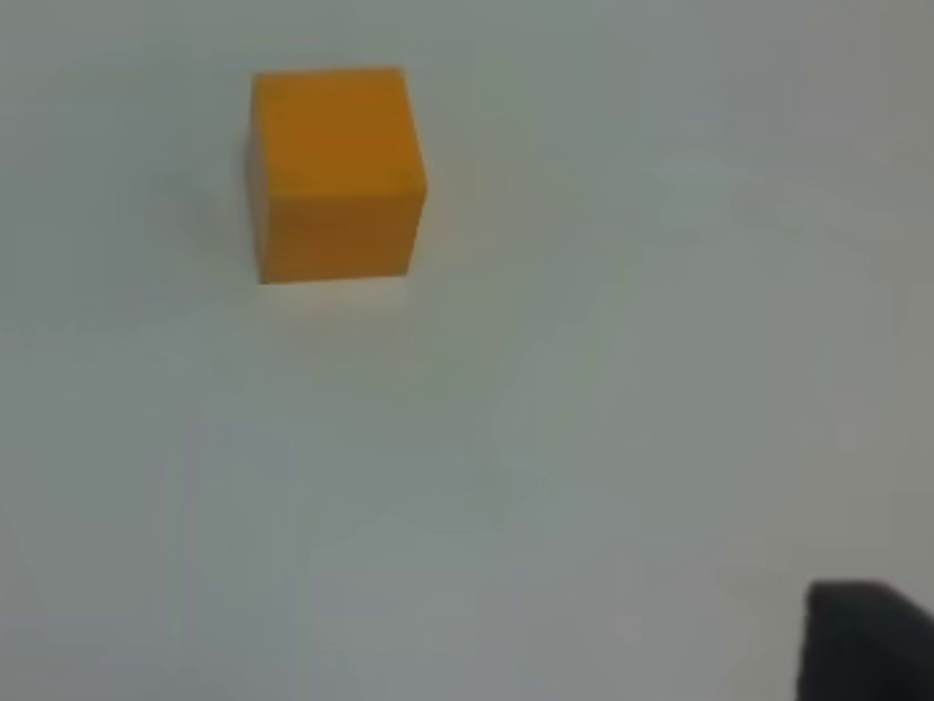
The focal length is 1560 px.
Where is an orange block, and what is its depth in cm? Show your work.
Position in the image: (337, 172)
Edges: (331, 70), (342, 276)
Apparent span = √((342 - 331)² + (276 - 70)²) = 206 px
True span ≈ 5.4 cm
Depth = focal length × true span / apparent span = 1560 × 5.4 / 206 = 40.9 cm
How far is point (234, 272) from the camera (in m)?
0.416
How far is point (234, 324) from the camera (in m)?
0.407
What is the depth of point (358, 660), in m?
0.359
